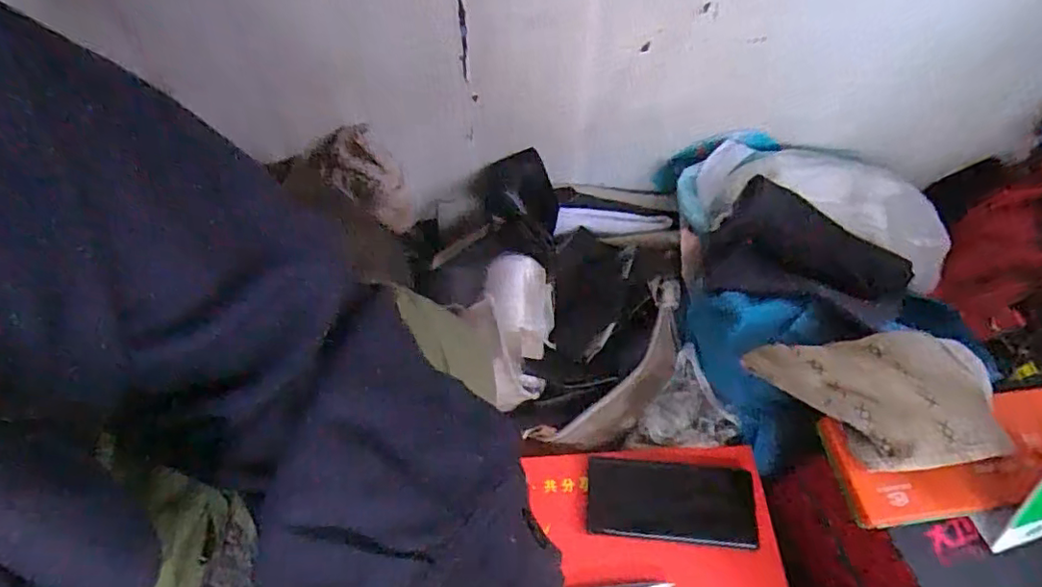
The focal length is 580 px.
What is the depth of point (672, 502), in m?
0.59
